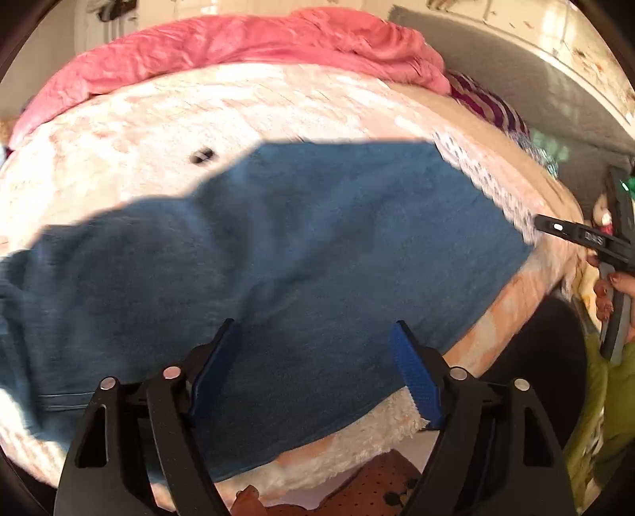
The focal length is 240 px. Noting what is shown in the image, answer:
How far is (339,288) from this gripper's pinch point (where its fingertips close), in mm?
25

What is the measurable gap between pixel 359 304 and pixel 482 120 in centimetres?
112.7

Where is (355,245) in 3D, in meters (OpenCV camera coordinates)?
(0.025, -0.010, 0.150)

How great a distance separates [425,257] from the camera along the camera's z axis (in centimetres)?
16.0

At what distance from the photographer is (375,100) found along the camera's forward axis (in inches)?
15.85

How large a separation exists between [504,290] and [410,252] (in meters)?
0.11

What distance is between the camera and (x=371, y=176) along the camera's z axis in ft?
0.64

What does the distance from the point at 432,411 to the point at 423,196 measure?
7.33 inches

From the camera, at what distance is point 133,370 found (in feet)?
0.28

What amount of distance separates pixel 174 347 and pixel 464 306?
17.9 cm

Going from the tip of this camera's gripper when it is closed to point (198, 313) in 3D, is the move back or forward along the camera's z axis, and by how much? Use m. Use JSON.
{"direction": "back", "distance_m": 0.020}

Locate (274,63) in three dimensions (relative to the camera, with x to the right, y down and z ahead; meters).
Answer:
(-0.126, -0.616, 0.565)

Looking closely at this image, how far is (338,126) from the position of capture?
0.963ft

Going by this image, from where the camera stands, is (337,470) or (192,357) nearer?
(192,357)

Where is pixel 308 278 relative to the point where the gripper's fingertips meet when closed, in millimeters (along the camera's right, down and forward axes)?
(-3, -26, 2)

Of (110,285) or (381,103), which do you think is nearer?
(110,285)

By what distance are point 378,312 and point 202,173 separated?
183mm

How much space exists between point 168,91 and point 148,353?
49.6cm

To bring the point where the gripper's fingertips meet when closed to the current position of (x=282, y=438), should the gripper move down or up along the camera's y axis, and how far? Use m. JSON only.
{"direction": "down", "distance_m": 0.047}

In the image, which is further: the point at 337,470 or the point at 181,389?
the point at 337,470

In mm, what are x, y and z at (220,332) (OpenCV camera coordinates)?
(-40, 30, 95)

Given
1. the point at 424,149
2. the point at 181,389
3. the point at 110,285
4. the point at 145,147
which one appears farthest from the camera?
the point at 424,149

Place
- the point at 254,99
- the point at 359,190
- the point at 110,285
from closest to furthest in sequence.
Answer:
the point at 110,285 < the point at 359,190 < the point at 254,99

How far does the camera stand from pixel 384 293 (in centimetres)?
13.7

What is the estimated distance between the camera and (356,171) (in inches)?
7.65

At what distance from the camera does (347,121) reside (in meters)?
0.31

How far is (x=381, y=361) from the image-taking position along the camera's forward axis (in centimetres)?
11.6
